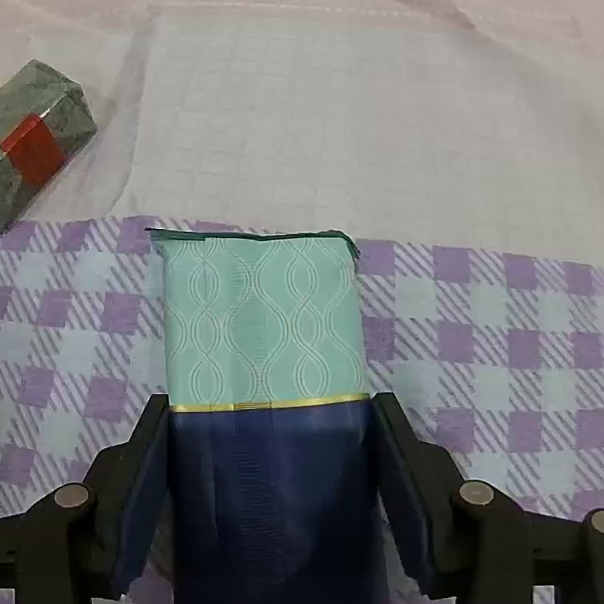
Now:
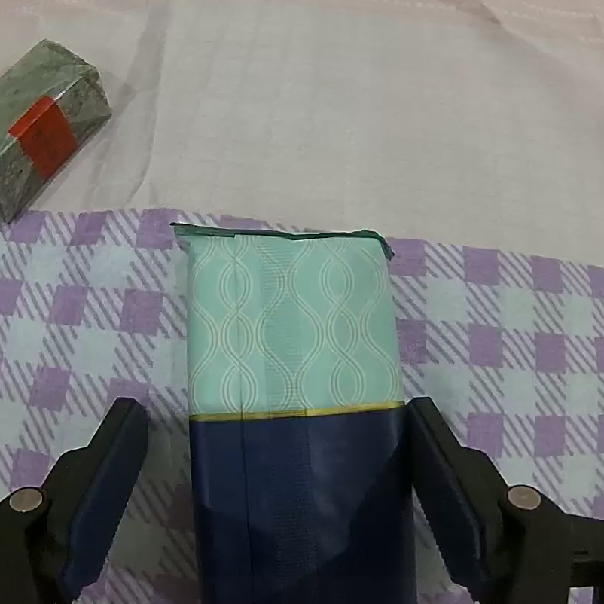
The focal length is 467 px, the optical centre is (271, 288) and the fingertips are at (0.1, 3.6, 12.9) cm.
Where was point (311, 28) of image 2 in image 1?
[288, 41]
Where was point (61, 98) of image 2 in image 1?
[47, 114]
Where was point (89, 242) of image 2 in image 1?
[73, 249]
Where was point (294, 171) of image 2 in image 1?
[267, 178]
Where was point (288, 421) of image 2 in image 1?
[253, 414]
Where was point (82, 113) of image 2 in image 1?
[68, 128]
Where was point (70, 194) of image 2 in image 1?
[57, 205]
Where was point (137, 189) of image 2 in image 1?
[118, 198]
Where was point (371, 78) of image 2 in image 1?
[345, 87]
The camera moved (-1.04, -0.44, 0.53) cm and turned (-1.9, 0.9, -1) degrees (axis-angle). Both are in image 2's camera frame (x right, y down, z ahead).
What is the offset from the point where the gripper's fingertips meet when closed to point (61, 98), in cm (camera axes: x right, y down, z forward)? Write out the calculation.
In image 1: (47, 114)
Lens distortion: too large to triangulate
Estimated depth ≈ 13.5 cm
Right of the camera ≈ -7.0 cm
Down from the camera ≈ -6.4 cm
From the fingertips = (right, down, depth) - fingertips = (-7.0, -6.4, 13.5) - (0.1, 3.6, 12.9) = (-7.1, -10.0, 0.6) cm
Between the fingers? no
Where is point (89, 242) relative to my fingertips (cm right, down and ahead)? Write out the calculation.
In image 1: (73, 249)
Lens distortion: too large to triangulate
Estimated depth ≈ 13.9 cm
Right of the camera ≈ -5.7 cm
Down from the camera ≈ -1.5 cm
From the fingertips = (right, down, depth) - fingertips = (-5.7, -1.5, 13.9) - (0.1, 3.6, 12.9) = (-5.8, -5.1, 1.0) cm
Between the fingers? no
